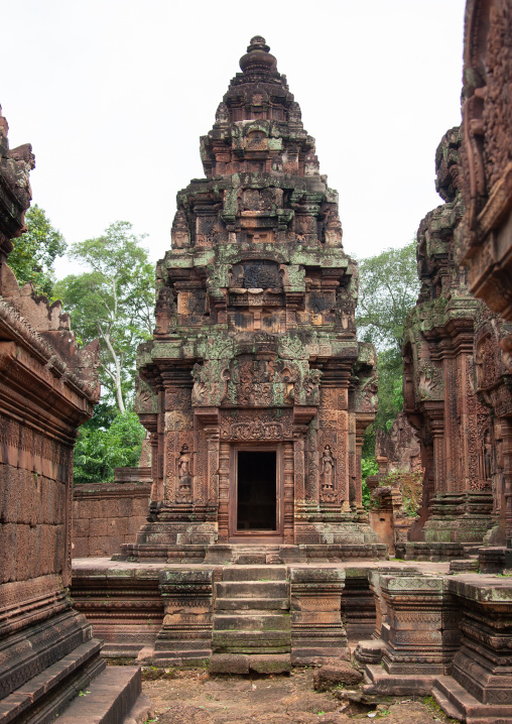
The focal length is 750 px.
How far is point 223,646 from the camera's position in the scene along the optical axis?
7.79m

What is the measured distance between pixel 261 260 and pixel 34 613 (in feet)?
30.9

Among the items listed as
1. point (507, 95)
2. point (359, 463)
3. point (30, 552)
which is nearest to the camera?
point (507, 95)

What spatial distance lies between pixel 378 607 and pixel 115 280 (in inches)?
1095

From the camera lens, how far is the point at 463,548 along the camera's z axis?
11.4m

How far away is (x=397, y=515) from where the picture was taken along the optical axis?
768 inches

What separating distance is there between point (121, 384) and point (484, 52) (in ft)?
103

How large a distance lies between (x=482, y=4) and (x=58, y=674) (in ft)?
12.3

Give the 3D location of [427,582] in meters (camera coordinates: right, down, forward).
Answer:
(1.46, 1.87, 6.36)

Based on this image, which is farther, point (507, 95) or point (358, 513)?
point (358, 513)

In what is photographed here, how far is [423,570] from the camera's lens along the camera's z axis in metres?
8.59

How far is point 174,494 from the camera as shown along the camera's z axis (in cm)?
1225

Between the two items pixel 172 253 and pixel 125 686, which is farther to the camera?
pixel 172 253

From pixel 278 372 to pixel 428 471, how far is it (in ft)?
14.7

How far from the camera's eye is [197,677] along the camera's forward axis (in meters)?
7.39

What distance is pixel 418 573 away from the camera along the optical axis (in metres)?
7.10

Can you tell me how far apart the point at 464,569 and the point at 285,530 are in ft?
13.8

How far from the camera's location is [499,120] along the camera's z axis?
2418 mm

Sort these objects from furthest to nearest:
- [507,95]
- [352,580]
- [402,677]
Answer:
[352,580] > [402,677] > [507,95]

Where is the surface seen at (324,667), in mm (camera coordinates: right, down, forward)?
(620, 2778, 6844)

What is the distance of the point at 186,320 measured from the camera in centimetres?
1341

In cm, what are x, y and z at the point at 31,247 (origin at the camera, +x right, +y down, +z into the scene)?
(-511, -261, 1712)

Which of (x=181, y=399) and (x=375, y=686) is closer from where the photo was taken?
(x=375, y=686)
